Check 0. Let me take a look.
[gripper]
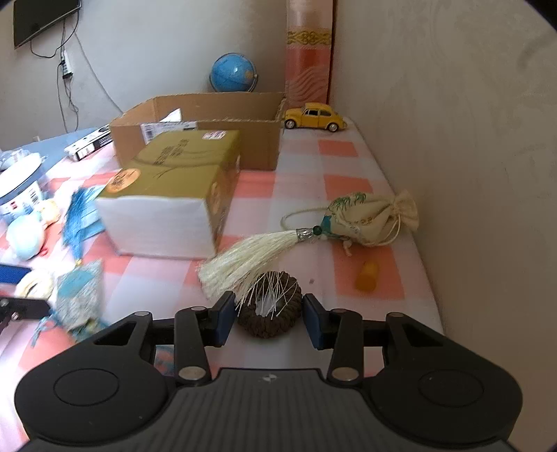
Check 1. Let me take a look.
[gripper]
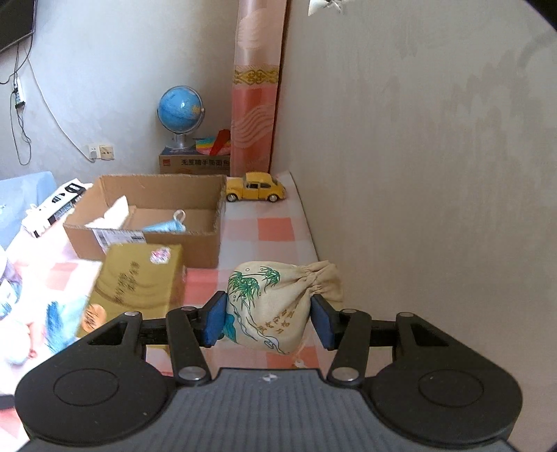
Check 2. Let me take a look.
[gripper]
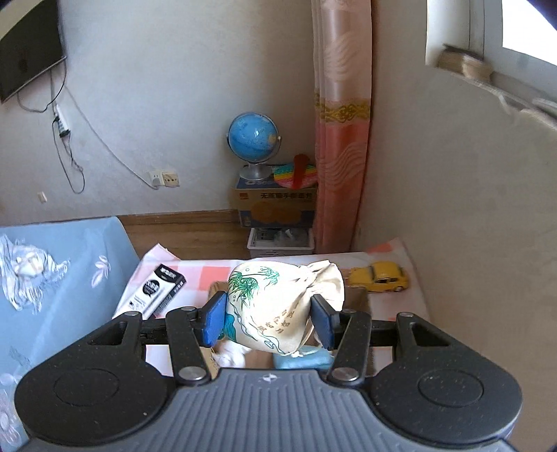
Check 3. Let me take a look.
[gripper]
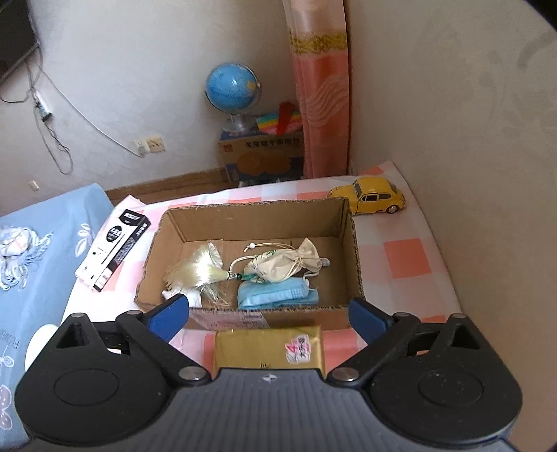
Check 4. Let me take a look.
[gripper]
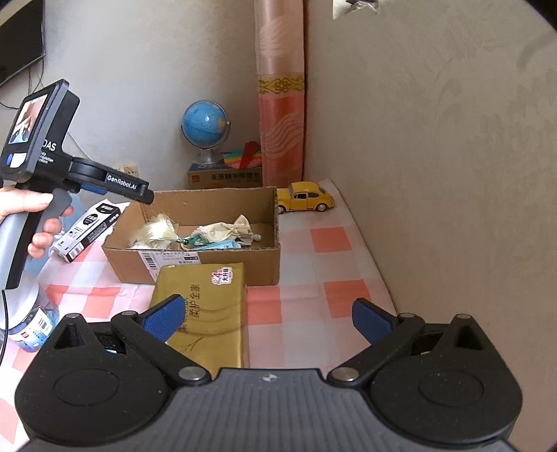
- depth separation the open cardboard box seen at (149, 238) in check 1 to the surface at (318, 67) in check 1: 2.9 inches
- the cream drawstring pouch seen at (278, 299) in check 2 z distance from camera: 5.2 inches
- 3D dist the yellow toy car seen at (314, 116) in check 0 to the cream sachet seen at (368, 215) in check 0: 10.9 inches
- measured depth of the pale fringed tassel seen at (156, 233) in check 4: 12.4 inches
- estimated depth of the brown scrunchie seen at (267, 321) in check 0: 5.6 inches
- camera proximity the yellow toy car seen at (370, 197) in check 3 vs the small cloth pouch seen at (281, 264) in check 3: the small cloth pouch
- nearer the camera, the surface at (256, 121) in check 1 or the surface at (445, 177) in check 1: the surface at (445, 177) in check 1
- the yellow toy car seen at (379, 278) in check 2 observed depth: 15.8 inches
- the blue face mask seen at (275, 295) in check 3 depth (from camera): 9.9 inches
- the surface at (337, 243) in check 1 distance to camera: 12.1 inches
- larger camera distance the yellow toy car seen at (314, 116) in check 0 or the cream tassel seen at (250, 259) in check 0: the yellow toy car
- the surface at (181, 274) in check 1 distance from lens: 11.0 inches
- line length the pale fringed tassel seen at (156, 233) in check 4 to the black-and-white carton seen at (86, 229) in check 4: 8.5 inches
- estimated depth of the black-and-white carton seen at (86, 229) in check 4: 15.8 inches
